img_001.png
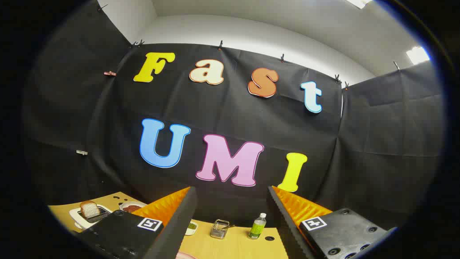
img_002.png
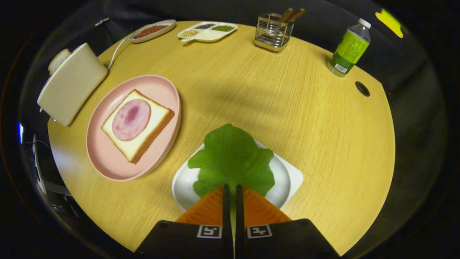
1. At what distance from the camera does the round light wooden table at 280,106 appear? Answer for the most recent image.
The distance between the lens and the round light wooden table at 280,106 is 23.2 centimeters.
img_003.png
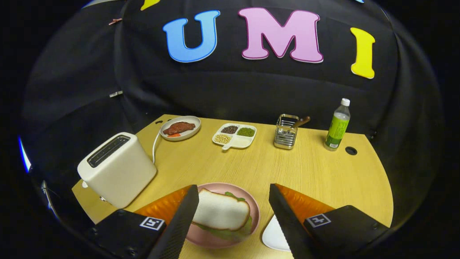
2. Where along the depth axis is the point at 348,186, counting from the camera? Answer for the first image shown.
The point at 348,186 appears at a camera distance of 67.2 centimeters.
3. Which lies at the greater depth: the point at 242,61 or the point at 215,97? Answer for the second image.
Of the point at 242,61 and the point at 215,97, the one farther from the camera is the point at 242,61.
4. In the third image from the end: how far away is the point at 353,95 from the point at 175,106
distance from the point at 175,106 to the point at 353,95 is roughly 135.7 centimeters
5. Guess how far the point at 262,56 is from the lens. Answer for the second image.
Relative to the camera, the point at 262,56 sits at a depth of 29.3 centimeters.
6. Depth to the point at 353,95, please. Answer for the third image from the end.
The point at 353,95 has a depth from the camera of 84.6 centimeters.
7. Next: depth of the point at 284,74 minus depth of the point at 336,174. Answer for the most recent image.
Measured from the camera, the point at 284,74 sits behind the point at 336,174 by 20.9 centimeters.
